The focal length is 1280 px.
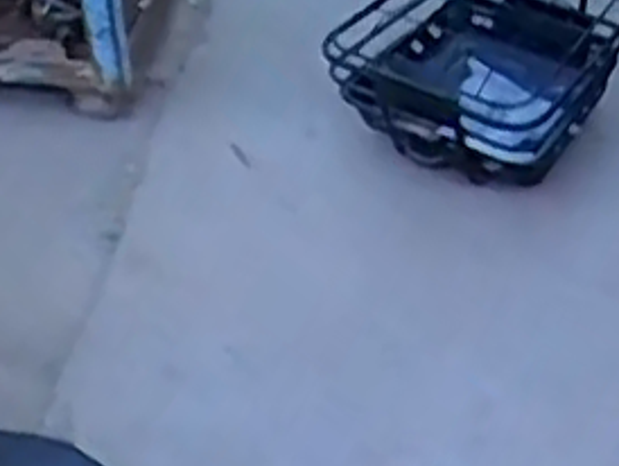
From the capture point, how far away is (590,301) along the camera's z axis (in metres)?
1.375

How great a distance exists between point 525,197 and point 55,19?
61.6cm

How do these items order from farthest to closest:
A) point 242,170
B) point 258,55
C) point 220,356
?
point 258,55
point 242,170
point 220,356

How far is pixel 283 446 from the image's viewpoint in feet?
4.268

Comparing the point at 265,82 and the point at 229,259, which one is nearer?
the point at 229,259

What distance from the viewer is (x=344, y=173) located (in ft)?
4.843

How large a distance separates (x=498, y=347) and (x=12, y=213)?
585mm

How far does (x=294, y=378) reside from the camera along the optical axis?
1.337m

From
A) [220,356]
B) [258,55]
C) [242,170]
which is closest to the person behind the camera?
[220,356]

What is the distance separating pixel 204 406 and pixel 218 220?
0.802 feet

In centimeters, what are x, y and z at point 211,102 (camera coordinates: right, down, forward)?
(-12.0, -16.0, 159.8)

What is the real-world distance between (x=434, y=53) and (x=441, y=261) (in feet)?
0.908

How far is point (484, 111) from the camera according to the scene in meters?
1.370

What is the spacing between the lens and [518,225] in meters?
1.420

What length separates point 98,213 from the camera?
4.975 feet

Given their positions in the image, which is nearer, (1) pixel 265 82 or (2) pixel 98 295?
(2) pixel 98 295

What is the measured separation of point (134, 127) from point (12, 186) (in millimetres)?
158

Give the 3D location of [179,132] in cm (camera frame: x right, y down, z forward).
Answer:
(-15.5, -12.1, 157.1)

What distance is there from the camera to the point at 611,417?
1281 mm

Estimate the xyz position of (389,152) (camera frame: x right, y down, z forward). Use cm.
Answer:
(9.2, -9.2, 147.2)

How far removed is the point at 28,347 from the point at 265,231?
0.283 metres

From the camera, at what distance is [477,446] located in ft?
4.222

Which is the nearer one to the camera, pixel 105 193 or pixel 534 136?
pixel 534 136
